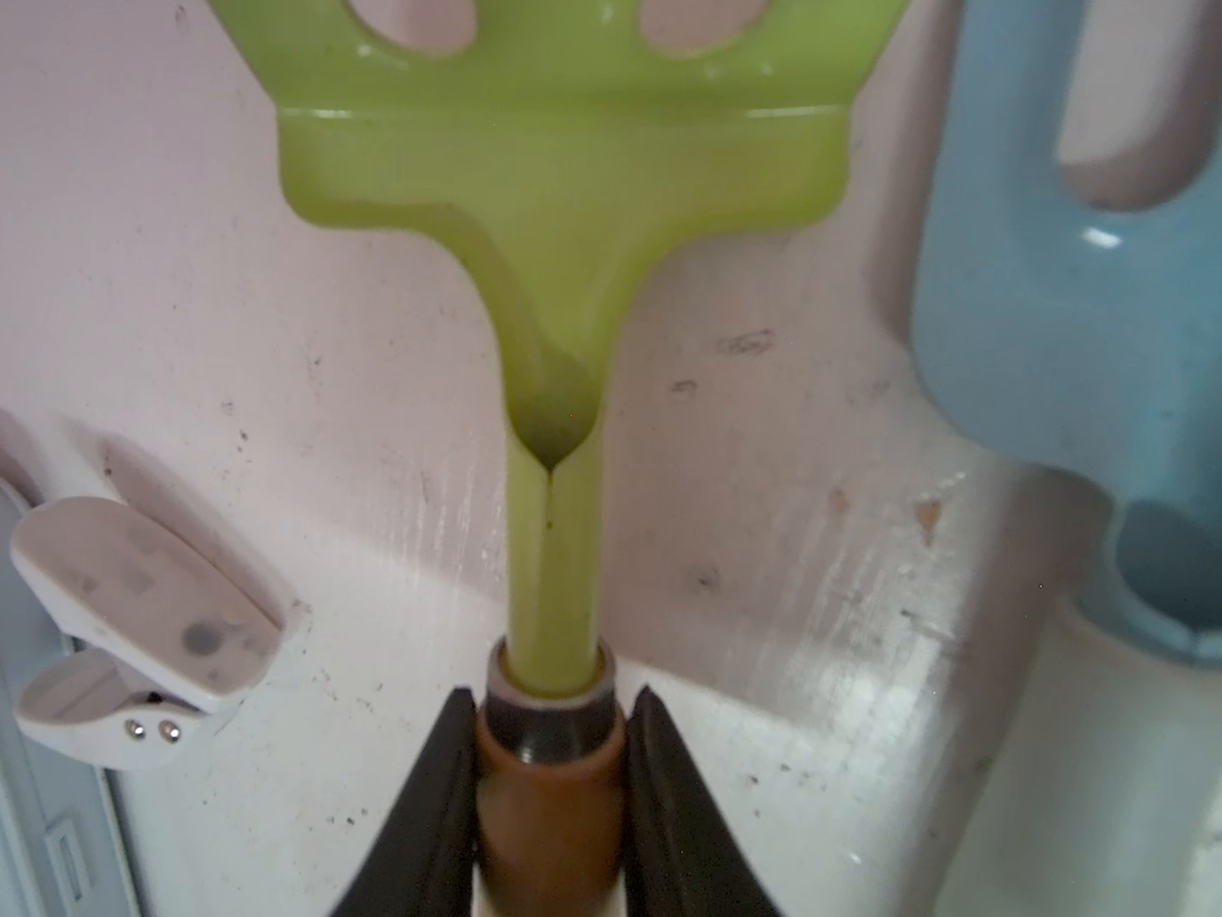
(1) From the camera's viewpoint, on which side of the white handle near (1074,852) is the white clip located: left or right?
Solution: left
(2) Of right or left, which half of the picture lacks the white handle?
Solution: left
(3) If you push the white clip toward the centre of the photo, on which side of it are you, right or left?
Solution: left
